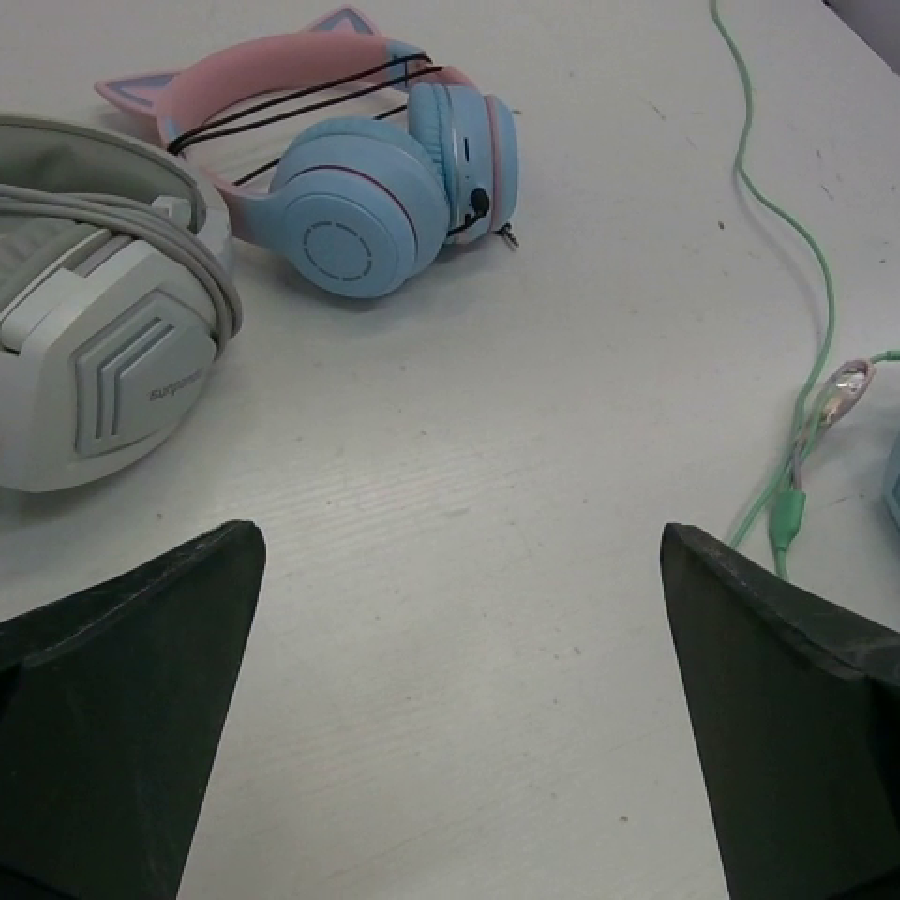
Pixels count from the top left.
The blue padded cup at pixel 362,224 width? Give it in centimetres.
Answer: 7.3 cm
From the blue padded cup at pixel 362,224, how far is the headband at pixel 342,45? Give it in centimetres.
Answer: 19.3 cm
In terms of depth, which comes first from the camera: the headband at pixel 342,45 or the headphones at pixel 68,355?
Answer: the headphones
